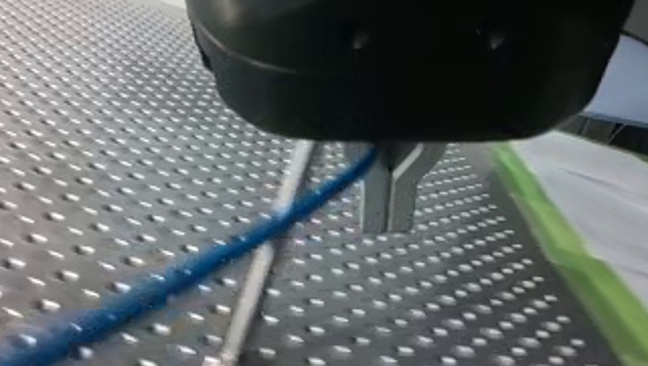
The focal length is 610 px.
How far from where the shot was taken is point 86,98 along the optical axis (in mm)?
414

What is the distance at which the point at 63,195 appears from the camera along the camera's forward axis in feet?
0.97

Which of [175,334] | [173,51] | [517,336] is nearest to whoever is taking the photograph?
[175,334]

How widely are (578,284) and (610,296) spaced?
0.02 m

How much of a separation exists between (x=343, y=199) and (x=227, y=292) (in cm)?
14.1

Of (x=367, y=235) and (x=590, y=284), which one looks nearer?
(x=367, y=235)

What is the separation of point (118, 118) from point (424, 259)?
0.699 feet

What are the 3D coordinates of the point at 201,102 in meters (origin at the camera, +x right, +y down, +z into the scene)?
(-0.095, -0.063, 0.479)

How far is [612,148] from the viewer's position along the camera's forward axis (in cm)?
85.1

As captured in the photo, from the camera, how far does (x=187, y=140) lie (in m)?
0.40

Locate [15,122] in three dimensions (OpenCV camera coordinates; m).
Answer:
(-0.173, -0.034, 0.352)

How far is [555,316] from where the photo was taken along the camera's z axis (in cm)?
33.1

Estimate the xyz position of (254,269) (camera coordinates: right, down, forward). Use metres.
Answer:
(-0.023, 0.029, 0.207)

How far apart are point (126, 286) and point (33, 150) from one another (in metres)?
0.12

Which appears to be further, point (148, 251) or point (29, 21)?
point (29, 21)

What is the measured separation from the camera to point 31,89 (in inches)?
15.67

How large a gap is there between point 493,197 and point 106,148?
0.937 feet

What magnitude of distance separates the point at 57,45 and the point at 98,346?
357 millimetres

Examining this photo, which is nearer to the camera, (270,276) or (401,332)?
(270,276)

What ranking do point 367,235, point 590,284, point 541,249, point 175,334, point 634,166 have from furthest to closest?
point 634,166 → point 541,249 → point 590,284 → point 367,235 → point 175,334

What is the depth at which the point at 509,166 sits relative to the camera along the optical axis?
1.881 ft

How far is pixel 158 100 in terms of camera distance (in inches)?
17.86

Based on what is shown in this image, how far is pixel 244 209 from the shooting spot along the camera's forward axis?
1.103ft
